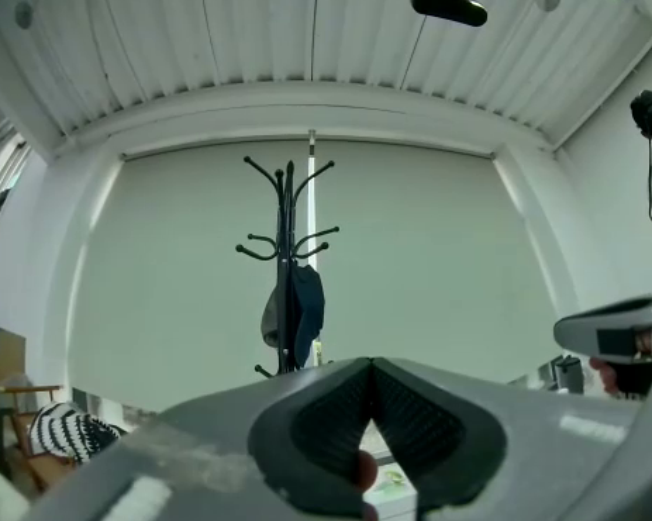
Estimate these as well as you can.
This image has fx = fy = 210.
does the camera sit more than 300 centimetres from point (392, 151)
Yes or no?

No.

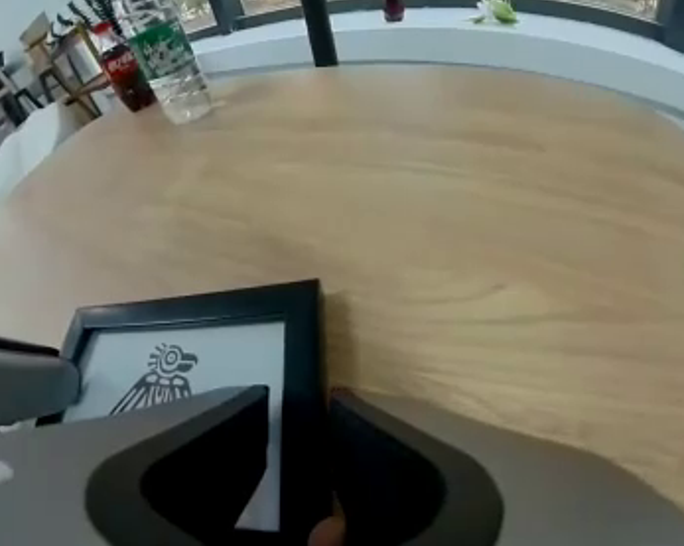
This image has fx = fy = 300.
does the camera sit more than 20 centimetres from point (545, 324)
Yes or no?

No.

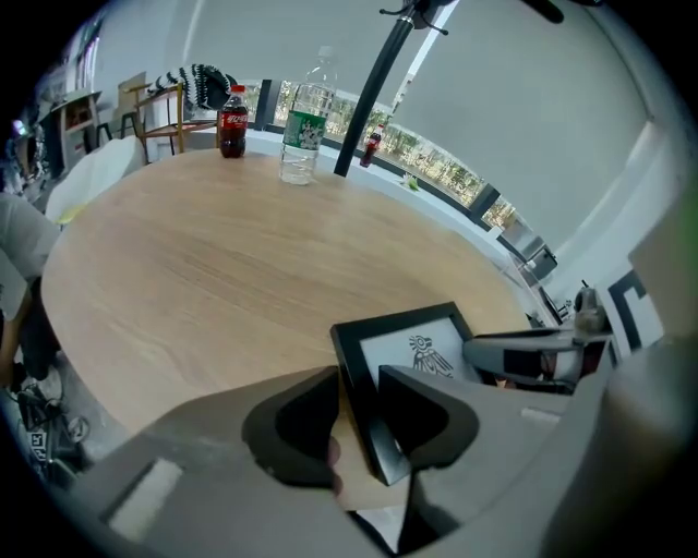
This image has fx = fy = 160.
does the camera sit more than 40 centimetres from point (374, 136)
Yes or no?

Yes.

